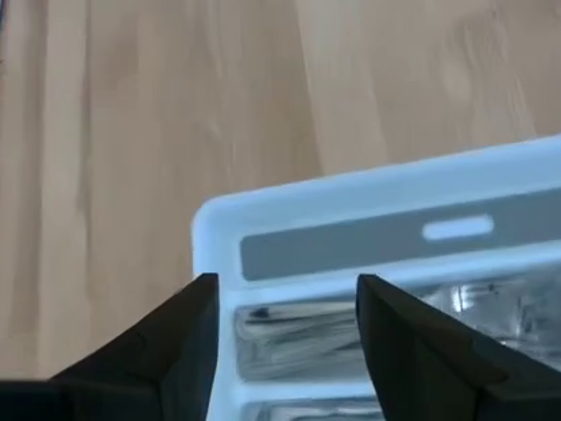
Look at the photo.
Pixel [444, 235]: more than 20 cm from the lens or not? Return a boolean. True
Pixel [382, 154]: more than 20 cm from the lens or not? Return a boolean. True
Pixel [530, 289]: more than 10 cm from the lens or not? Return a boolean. True
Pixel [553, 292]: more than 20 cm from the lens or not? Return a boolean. True
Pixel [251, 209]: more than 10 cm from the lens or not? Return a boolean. True
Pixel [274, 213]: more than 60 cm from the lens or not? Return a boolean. False
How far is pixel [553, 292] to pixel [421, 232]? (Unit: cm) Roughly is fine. 8 cm.
